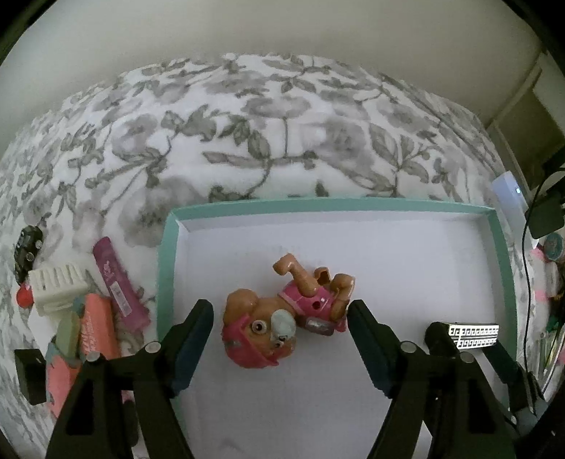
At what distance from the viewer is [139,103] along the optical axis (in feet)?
0.694

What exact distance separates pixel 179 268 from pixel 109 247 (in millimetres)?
71

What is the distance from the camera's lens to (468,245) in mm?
162

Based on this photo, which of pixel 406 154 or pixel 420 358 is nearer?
pixel 420 358

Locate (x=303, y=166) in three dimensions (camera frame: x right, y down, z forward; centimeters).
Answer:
(1.6, -5.0, 17.2)

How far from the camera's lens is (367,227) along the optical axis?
0.515 feet

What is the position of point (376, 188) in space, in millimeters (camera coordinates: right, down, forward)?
(80, -36, 175)

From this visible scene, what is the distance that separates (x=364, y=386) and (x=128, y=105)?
1.280 feet

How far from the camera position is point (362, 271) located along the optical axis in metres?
0.145

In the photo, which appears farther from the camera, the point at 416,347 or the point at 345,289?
the point at 345,289

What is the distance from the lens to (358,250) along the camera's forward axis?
0.151 meters

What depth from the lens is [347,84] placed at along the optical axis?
0.782ft

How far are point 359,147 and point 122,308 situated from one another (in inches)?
9.21

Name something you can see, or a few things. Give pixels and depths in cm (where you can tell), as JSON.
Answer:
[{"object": "floral bedspread", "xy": [244, 122], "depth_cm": 19.2}, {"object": "black toy car", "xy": [25, 249]}, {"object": "purple tube", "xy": [116, 282], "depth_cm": 12.4}, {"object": "coral case", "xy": [92, 329]}, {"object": "teal-rimmed box", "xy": [315, 205], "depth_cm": 14.0}]

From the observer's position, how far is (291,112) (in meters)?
0.203

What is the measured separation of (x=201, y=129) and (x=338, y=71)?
0.696 ft

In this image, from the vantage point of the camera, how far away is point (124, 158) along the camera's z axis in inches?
6.76
